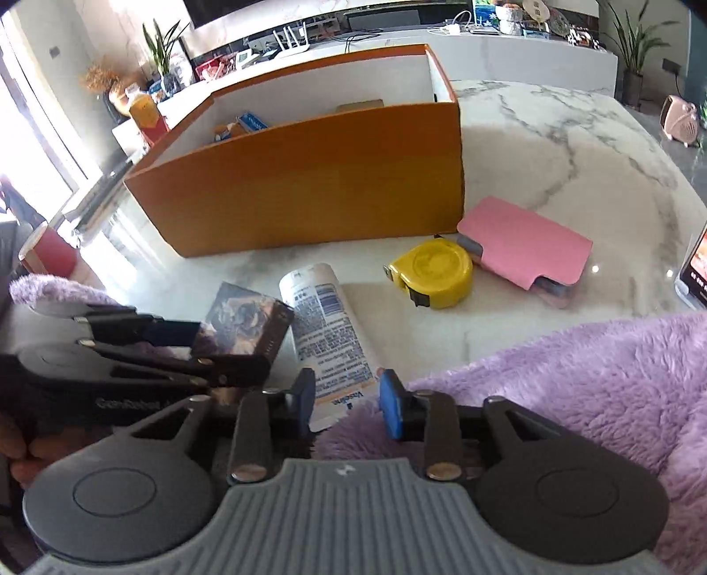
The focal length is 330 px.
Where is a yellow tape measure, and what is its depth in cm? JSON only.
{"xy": [435, 274], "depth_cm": 22.3}
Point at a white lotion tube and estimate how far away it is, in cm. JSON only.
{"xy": [325, 327], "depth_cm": 21.6}
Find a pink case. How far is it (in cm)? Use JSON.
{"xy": [526, 246], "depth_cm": 21.8}
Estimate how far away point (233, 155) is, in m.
0.23
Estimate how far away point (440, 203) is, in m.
0.24
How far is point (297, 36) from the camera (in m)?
1.48
